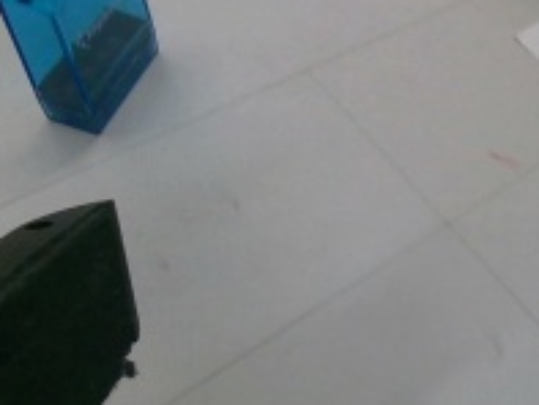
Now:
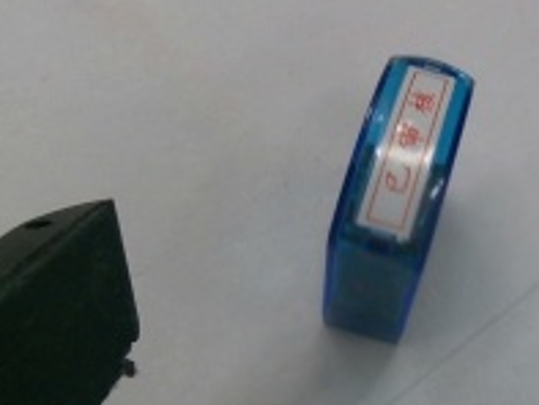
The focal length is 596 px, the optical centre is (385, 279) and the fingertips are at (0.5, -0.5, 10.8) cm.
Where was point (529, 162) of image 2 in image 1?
[230, 41]
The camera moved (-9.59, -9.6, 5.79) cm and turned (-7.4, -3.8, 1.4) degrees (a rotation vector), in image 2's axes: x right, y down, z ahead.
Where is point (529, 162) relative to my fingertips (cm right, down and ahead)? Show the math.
Same point in image 1: (230, 41)
Lens distortion: small
With the camera's turn undone = (230, 41) rotated by (7.4, 3.8, -1.4) degrees = (256, -45)
Parallax in x = 256 - 529 = -273 px
Pixels from centre = 256 - 385 = -129 px
Depth = (focal length * move right - pixels from centre * move ahead) / parallax = (596 * (-9.59) - (-129) * 5.79) / (-273) = (-5715.64 - (-746.91)) / (-273) = -4968.73 / (-273) = 18.2 cm
Right of the camera = (x - centre x) * depth / focal length = (529 - 385) * 18.2 / 596 = 4.4 cm
Down from the camera = (y - centre y) * depth / focal length = (162 - 279) * 18.2 / 596 = -3.6 cm
From the fingertips = (right, down, depth) - fingertips = (4.4, -3.6, 18.2) - (0.5, -0.5, 10.8) = (3.9, -3.1, 7.4) cm
If I closed now, would that point be between the fingertips? no
